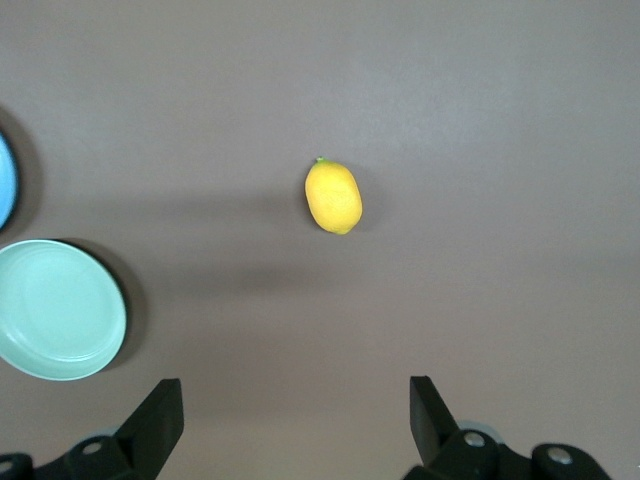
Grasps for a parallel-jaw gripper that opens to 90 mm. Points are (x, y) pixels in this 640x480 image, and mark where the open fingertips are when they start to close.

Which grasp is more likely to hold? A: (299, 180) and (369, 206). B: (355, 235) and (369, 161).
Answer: A

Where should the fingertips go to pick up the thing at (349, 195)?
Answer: [[300, 204], [365, 184]]

